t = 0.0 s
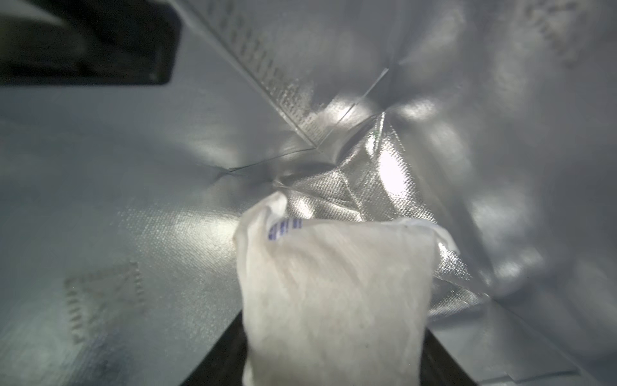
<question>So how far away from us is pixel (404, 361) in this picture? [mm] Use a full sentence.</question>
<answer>By my estimate, pixel (404, 361) is 59 millimeters from the camera.</answer>
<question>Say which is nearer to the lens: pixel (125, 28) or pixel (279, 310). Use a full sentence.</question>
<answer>In this photo, of pixel (125, 28) and pixel (279, 310), the one closer to the camera is pixel (125, 28).</answer>
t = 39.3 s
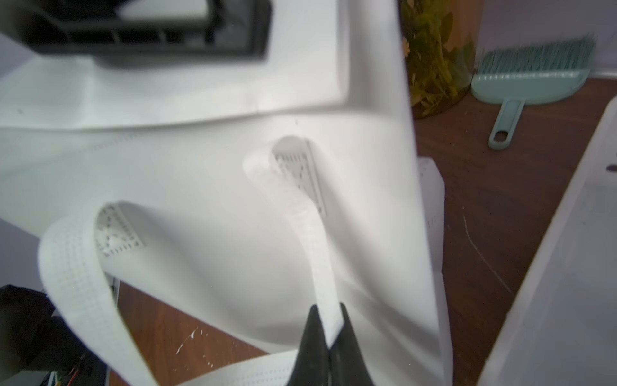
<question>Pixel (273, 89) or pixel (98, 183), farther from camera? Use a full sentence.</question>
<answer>Depth comparison of pixel (273, 89) and pixel (98, 183): the farther is pixel (98, 183).</answer>
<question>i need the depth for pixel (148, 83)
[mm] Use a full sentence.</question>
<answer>Measured from the camera, pixel (148, 83) is 75 millimeters away.</answer>
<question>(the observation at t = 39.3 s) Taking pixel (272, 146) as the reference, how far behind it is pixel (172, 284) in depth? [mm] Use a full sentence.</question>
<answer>Along the viewing axis, pixel (172, 284) lies beyond pixel (272, 146) by 56 millimeters.</answer>
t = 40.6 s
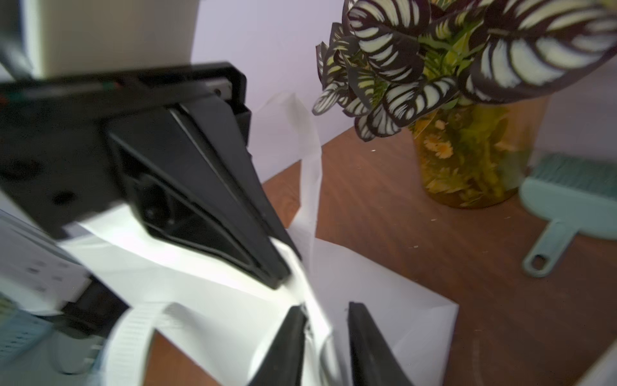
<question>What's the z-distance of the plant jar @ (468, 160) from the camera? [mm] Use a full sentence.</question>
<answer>The plant jar @ (468, 160) sits 283 millimeters from the camera.</answer>
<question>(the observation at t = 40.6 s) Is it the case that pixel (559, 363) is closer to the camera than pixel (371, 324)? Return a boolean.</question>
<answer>False</answer>
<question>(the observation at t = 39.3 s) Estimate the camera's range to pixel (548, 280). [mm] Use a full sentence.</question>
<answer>Pixel (548, 280) is at a depth of 171 millimeters.</answer>
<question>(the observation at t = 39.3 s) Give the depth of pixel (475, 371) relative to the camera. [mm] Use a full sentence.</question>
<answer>The distance from the camera to pixel (475, 371) is 164 millimeters.</answer>
